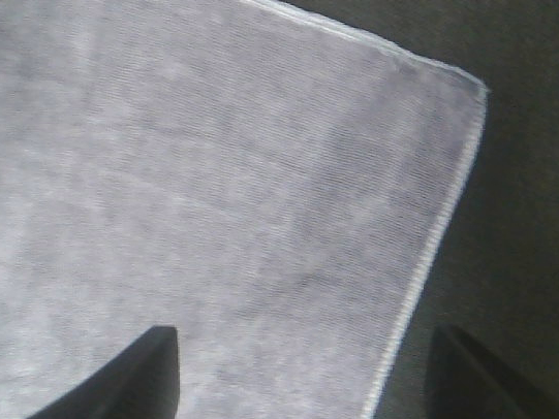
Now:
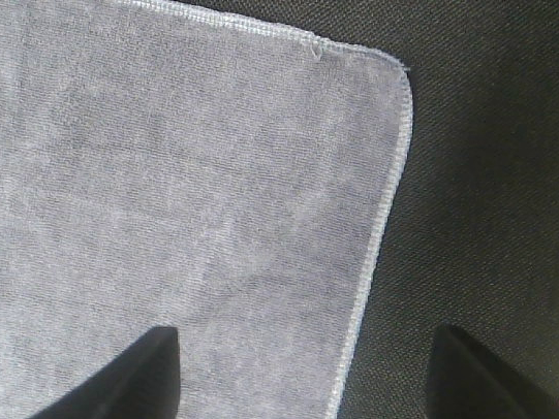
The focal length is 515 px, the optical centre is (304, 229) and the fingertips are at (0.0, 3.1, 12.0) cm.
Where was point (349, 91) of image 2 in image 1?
[421, 103]
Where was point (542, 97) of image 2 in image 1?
out of view
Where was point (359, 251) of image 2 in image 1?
[411, 259]
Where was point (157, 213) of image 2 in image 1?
[218, 202]
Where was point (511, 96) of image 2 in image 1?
out of view
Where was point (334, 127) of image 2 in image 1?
[402, 137]
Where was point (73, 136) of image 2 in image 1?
[142, 117]
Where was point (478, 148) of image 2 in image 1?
[534, 171]
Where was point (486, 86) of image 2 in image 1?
[546, 113]
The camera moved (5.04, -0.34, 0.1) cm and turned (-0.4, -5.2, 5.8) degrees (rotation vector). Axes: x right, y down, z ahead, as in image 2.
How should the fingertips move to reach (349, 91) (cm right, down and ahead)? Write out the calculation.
In image 1: (421, 103)
Lens distortion: small
Corrected for the turn = (421, 103) rotated by (0.4, 5.2, -5.8) degrees = (457, 82)
Shift in x = 457 - 349 = 108 px
Pixels from centre = 457 - 304 = 153 px
Depth = (focal length * move right - pixels from centre * move ahead) / shift = (515 * 5.04 - 153 * 0.1) / 108 = (2595.6 - 15.3) / 108 = 2580.3 / 108 = 23.9 cm
Right of the camera = (x - centre x) * depth / focal length = (349 - 304) * 23.9 / 515 = 2.1 cm
Down from the camera = (y - centre y) * depth / focal length = (91 - 229) * 23.9 / 515 = -6.4 cm
From the fingertips = (right, down, depth) - fingertips = (2.1, -6.4, 23.9) - (0.0, 3.1, 12.0) = (2.1, -9.5, 11.9) cm
Between the fingers? no
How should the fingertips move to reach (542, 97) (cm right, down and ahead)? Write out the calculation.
In image 1: out of view, so can't triangulate
Estimated depth ~ 24.2 cm
Right of the camera = (x - centre x) * depth / focal length = (542 - 304) * 24.2 / 515 = 11.2 cm
Down from the camera = (y - centre y) * depth / focal length = (97 - 229) * 24.2 / 515 = -6.2 cm
From the fingertips = (right, down, depth) - fingertips = (11.2, -6.2, 24.2) - (0.0, 3.1, 12.0) = (11.2, -9.3, 12.2) cm
Between the fingers? no
